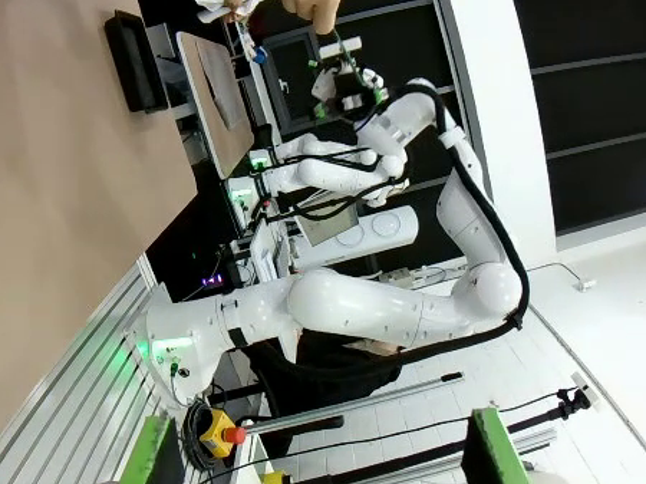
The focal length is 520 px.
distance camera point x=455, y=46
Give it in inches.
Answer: 173.4 inches
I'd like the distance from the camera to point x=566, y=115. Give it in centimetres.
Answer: 472.5 centimetres
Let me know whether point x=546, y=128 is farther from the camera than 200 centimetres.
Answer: yes
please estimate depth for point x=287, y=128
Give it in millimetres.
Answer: 4730 millimetres
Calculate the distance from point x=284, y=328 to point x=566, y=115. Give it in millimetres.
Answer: 4736 millimetres
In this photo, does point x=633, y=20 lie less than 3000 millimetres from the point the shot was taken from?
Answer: no
